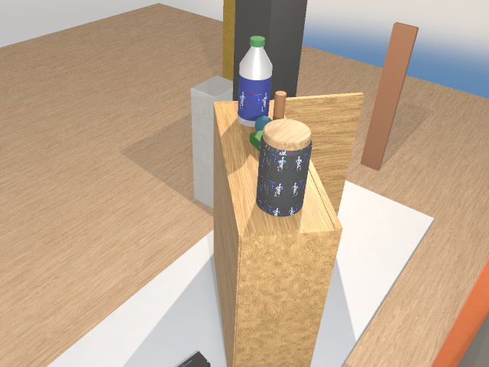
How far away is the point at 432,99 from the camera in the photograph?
4299 mm

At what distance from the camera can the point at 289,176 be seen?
2.327 feet

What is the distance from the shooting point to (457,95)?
14.401ft

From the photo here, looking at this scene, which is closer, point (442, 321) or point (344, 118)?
point (344, 118)

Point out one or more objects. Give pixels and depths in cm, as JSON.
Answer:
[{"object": "cylinder", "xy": [279, 105], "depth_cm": 97.7}]

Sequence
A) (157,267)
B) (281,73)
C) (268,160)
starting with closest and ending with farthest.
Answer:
(268,160) → (281,73) → (157,267)

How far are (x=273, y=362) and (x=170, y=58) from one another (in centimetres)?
431.7

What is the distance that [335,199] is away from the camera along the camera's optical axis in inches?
53.76

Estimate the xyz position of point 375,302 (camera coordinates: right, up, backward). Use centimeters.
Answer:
(37.1, -33.6, -127.7)

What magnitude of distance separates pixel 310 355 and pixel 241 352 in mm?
161

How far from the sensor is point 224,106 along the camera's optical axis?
42.34 inches

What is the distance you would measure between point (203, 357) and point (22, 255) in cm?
182.5

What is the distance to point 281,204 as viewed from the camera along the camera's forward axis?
2.440 feet

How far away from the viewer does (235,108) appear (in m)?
1.072

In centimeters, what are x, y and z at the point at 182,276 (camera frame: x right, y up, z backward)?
(-18.0, -27.2, -132.3)

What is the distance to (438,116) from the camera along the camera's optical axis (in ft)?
13.229

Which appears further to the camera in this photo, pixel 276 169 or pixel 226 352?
pixel 226 352

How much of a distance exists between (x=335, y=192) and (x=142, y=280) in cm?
142.6
